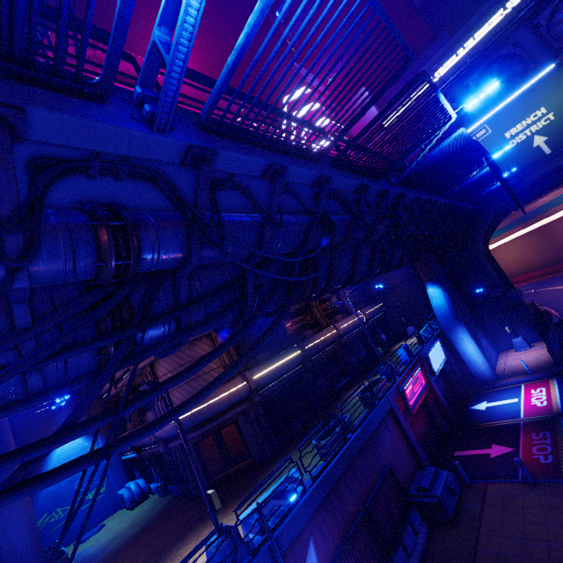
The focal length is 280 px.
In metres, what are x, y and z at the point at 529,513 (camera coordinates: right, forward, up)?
(9.07, 10.31, -8.49)

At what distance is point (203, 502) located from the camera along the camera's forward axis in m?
14.2

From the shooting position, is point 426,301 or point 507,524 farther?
point 426,301

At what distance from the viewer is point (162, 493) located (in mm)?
18297

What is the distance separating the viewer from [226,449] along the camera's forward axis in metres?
15.7

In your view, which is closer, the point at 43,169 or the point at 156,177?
the point at 43,169

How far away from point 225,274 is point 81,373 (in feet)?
9.15

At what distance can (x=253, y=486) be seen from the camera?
514 inches

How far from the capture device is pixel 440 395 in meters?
18.3

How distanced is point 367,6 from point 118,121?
3.16 m

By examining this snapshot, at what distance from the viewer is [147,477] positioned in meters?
21.5

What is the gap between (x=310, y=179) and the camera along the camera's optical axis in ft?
19.1

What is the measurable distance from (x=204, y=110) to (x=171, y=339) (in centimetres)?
329

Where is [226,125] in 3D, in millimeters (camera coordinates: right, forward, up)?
(-831, 4254, 2360)

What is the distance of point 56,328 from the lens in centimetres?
355

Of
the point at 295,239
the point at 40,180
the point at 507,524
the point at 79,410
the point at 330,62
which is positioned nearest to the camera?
the point at 40,180

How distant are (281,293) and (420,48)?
42.2 m

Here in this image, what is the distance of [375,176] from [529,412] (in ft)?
57.3

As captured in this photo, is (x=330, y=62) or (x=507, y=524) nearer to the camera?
(x=507, y=524)

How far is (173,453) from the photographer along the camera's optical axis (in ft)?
52.3

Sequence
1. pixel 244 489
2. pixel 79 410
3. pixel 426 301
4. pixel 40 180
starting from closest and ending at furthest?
1. pixel 40 180
2. pixel 79 410
3. pixel 244 489
4. pixel 426 301

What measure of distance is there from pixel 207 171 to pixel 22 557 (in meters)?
19.6

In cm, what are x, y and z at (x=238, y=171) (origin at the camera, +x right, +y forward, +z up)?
(-68, 446, 175)
